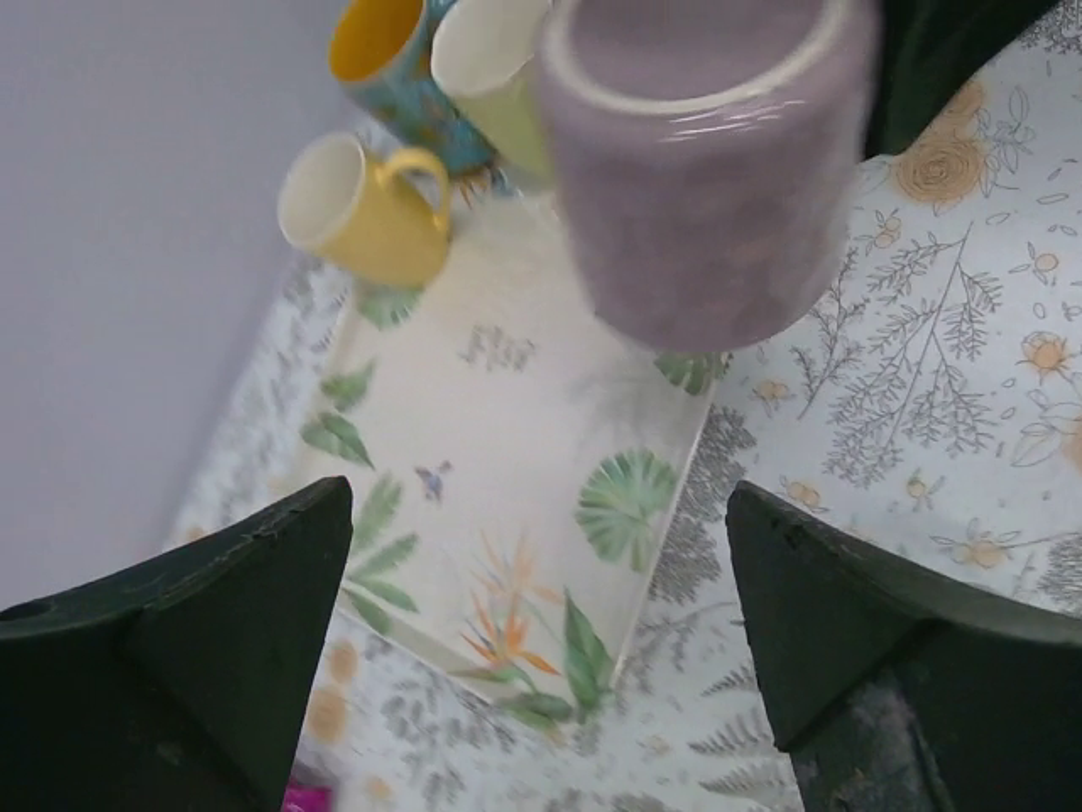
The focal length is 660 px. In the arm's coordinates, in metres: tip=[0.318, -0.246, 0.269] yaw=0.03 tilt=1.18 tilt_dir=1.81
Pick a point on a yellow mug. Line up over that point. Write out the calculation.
Yellow mug: pixel (381, 212)
Spot straight below the gripper: (743, 554)
Offset right in the image: about -0.200 m
Offset up in the image: about 0.217 m
Image right, in the arm's axes = (cos(yaw), sin(yaw)) = (cos(0.03), sin(0.03)) = (1.000, 0.030)
Image up, in the arm's axes = (-sin(yaw), cos(yaw)) = (-0.030, 1.000)
Move = offset right * image right + offset up * image up = -0.200 * (1.000, 0.030) + 0.217 * (-0.030, 1.000) = (-0.207, 0.211) m
Target = tip + move = (0.318, -0.246) + (-0.207, 0.211) = (0.111, -0.035) m
Distance to move = sqrt((-0.207)^2 + 0.211^2) = 0.296 m
Already lined up (within 0.02 m)? 0.296 >= 0.02, so no
